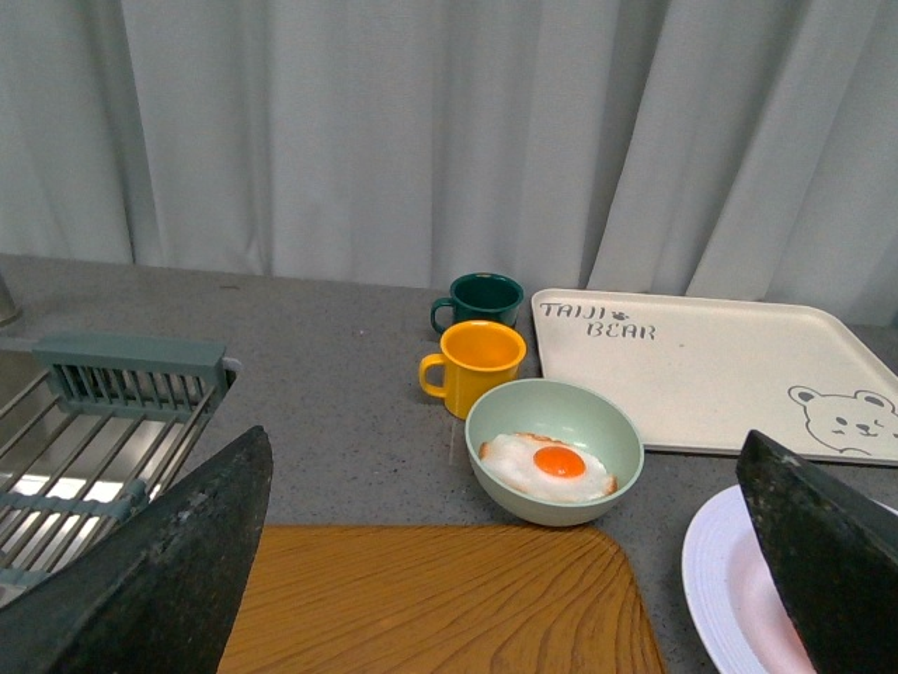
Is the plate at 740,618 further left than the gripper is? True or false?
false
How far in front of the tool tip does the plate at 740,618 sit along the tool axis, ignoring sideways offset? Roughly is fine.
5 inches
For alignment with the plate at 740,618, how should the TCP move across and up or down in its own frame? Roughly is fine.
right by 7 inches; down by 10 inches
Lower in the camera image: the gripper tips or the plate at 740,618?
the plate at 740,618
